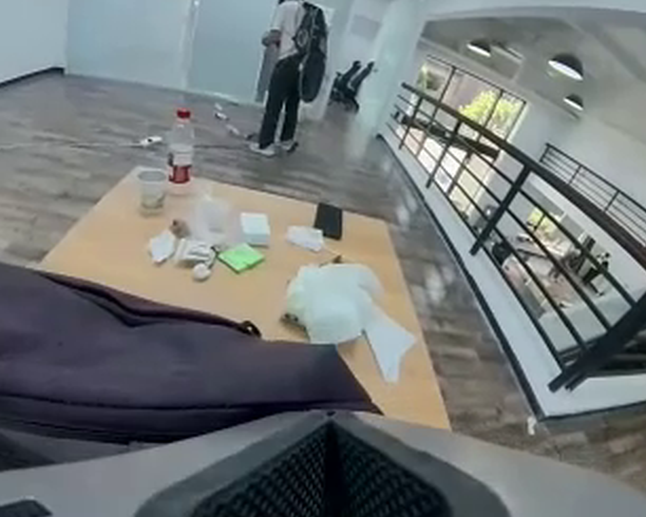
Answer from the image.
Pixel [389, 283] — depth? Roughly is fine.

approx. 78 cm

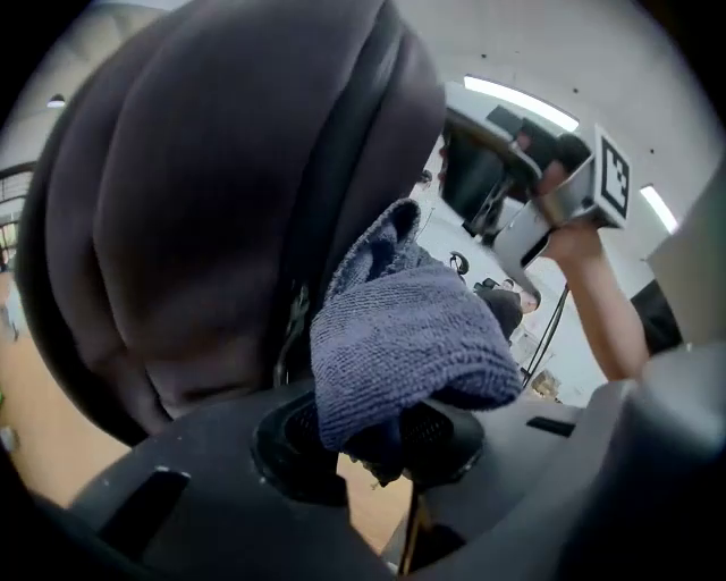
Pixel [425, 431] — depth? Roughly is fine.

approx. 6 cm

